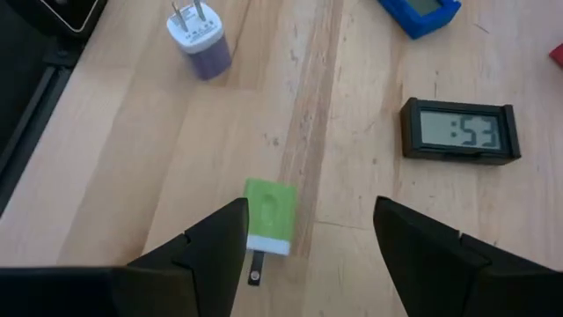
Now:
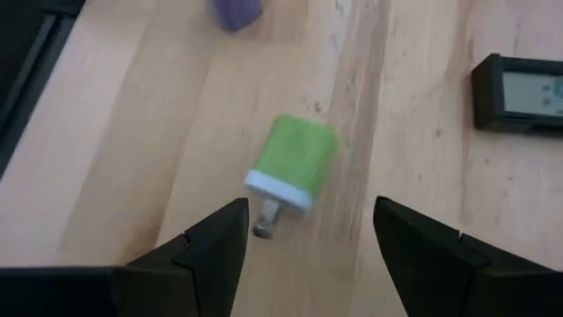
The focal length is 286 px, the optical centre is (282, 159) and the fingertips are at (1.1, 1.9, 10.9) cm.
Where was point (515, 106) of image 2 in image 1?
[430, 139]
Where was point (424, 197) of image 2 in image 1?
[363, 214]
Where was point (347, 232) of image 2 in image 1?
[301, 246]
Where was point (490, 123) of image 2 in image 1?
[412, 153]
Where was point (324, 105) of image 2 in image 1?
[281, 140]
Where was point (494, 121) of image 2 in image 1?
[415, 151]
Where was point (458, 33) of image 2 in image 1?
[390, 79]
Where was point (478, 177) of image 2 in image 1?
[406, 196]
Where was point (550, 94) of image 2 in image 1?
[456, 129]
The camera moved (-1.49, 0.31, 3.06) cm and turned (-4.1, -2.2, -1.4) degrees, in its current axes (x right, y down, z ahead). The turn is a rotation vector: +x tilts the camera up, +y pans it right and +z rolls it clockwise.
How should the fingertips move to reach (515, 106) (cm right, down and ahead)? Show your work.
In image 1: (430, 139)
Lens distortion: small
Corrected for the turn = (430, 139) rotated by (4.1, 2.2, 1.4) degrees = (446, 122)
Disparity in x = 446 - 515 = -69 px
Pixels from centre = 446 - 282 = 164 px
Depth = (focal length * move right - pixels from centre * move ahead) / disparity = (286 * (-1.49) - 164 * 3.06) / (-69) = (-426.14 - 501.84) / (-69) = -927.98 / (-69) = 13.4 cm
Right of the camera = (x - centre x) * depth / focal length = (515 - 282) * 13.4 / 286 = 10.9 cm
Down from the camera = (y - centre y) * depth / focal length = (106 - 159) * 13.4 / 286 = -2.5 cm
From the fingertips = (right, down, depth) - fingertips = (10.9, -2.5, 13.4) - (1.1, 1.9, 10.9) = (9.8, -4.4, 2.5) cm
Would closing now pinch that exact spot? no
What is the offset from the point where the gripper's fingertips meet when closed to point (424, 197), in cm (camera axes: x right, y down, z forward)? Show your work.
In image 1: (363, 214)
Lens distortion: small
Corrected for the turn = (363, 214) rotated by (4.1, 2.2, 1.4) degrees = (373, 196)
Disparity in x = 373 - 424 = -51 px
Pixels from centre = 373 - 282 = 91 px
Depth = (focal length * move right - pixels from centre * move ahead) / disparity = (286 * (-1.49) - 91 * 3.06) / (-51) = (-426.14 - 278.46) / (-51) = -704.6 / (-51) = 13.8 cm
Right of the camera = (x - centre x) * depth / focal length = (424 - 282) * 13.8 / 286 = 6.9 cm
Down from the camera = (y - centre y) * depth / focal length = (197 - 159) * 13.8 / 286 = 1.8 cm
From the fingertips = (right, down, depth) - fingertips = (6.9, 1.8, 13.8) - (1.1, 1.9, 10.9) = (5.8, -0.1, 2.9) cm
Would closing now pinch that exact spot? no
